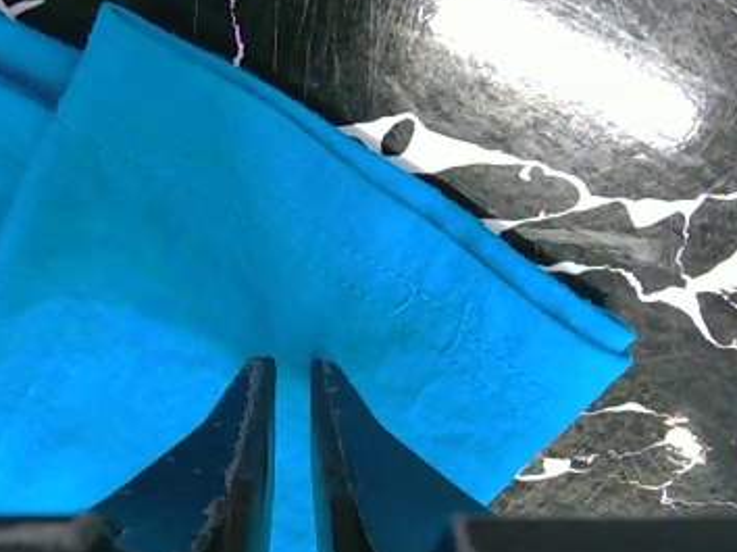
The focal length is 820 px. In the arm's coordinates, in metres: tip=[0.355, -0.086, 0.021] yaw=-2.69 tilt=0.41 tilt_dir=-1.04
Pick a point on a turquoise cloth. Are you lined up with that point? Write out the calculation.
Turquoise cloth: pixel (250, 246)
Going straight down, the gripper lands at: (292, 357)
Error right in the image ≈ -0.007 m
Error up in the image ≈ 0.025 m
Image right, in the arm's axes = (cos(yaw), sin(yaw)) = (cos(-2.69), sin(-2.69)) = (-0.900, -0.436)
Image up, in the arm's axes = (-sin(yaw), cos(yaw)) = (0.436, -0.900)
Move = error right * image right + error up * image up = -0.007 * (-0.900, -0.436) + 0.025 * (0.436, -0.900) = (0.017, -0.019) m
Target = tip + move = (0.355, -0.086) + (0.017, -0.019) = (0.372, -0.105) m
Distance to move = sqrt(0.017^2 + (-0.019)^2) = 0.025 m
Lined up (within 0.02 m)? 0.025 >= 0.02, so no
